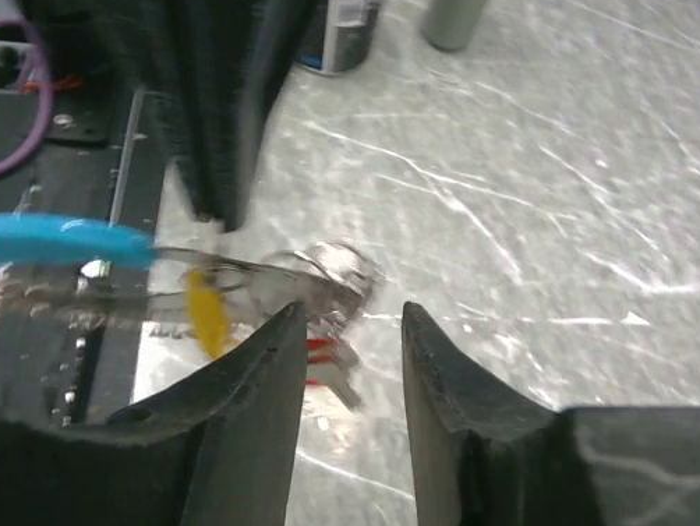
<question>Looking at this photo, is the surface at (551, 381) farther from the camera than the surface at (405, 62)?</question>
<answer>no</answer>
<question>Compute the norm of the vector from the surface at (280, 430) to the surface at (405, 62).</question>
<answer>545 millimeters</answer>
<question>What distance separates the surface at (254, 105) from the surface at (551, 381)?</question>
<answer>396 millimeters</answer>
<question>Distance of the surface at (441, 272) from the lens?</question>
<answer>475 millimeters</answer>
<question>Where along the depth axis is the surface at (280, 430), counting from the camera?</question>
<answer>114 millimeters</answer>
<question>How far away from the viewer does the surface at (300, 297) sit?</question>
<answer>149 millimeters</answer>
